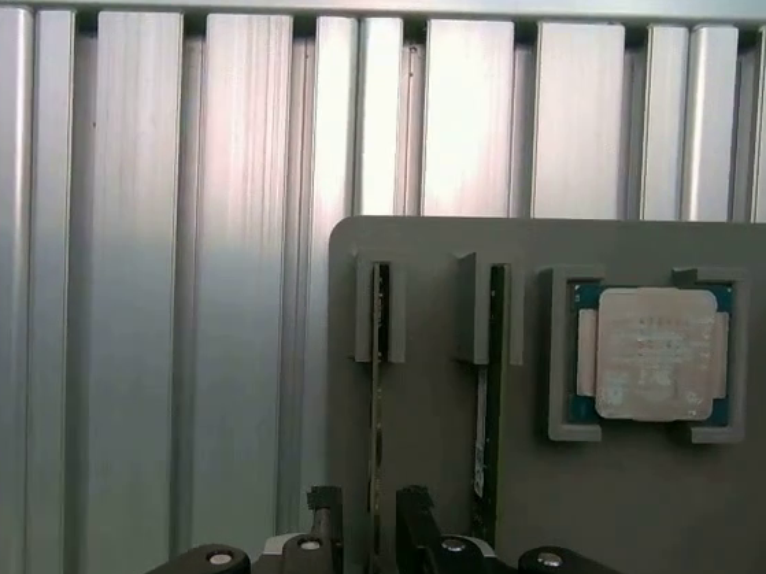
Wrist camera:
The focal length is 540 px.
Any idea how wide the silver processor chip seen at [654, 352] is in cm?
Looks like 4.3 cm.
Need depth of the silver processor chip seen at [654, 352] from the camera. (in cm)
Looks like 17.3 cm.
